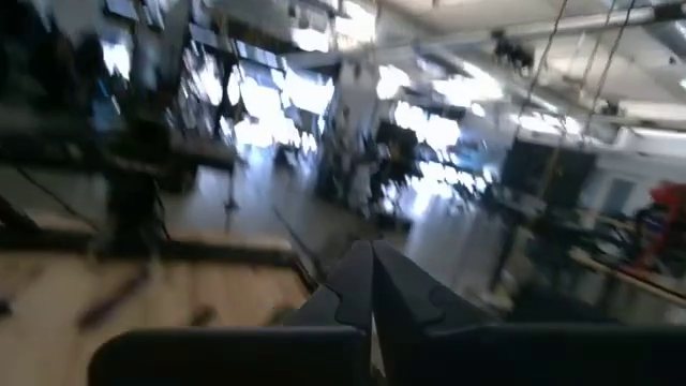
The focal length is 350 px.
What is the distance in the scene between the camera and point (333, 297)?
6.8 cm

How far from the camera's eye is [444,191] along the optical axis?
4.66 metres

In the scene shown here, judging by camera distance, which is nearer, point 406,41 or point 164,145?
point 164,145

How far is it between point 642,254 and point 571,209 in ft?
1.96

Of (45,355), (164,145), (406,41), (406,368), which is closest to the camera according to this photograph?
(406,368)

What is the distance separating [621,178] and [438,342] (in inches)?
184.65

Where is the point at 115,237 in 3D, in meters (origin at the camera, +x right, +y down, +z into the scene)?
(-0.446, 0.084, 0.684)

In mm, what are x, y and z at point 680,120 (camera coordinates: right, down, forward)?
(3646, -800, 3697)

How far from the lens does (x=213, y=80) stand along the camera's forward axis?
4.23m

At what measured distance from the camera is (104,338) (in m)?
0.47

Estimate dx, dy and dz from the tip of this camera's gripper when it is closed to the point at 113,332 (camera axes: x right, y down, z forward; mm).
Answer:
(-329, 174, 373)

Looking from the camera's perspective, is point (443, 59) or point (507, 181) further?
point (443, 59)

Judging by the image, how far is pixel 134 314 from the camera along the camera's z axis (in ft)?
1.74

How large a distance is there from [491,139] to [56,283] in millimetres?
4554

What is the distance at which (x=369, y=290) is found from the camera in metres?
0.07

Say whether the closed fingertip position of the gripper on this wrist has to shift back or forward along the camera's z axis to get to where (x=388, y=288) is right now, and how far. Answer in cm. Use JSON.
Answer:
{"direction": "back", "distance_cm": 2.7}

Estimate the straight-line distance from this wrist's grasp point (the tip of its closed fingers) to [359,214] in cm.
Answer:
486.3

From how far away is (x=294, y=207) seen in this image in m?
4.64

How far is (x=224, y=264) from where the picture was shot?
0.78m

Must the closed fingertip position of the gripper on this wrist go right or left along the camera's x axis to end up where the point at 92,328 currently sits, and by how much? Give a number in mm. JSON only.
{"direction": "left", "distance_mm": 356}

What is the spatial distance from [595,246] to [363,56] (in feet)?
11.27

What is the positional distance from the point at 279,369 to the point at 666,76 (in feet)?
15.14

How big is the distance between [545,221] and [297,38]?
11.524 ft

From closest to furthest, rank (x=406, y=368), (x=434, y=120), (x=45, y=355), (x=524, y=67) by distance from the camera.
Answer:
(x=406, y=368), (x=45, y=355), (x=524, y=67), (x=434, y=120)

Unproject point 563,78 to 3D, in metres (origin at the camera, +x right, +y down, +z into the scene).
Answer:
(2.452, -1.280, 3.783)

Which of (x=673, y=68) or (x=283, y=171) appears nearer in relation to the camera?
(x=673, y=68)

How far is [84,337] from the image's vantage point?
18.17 inches
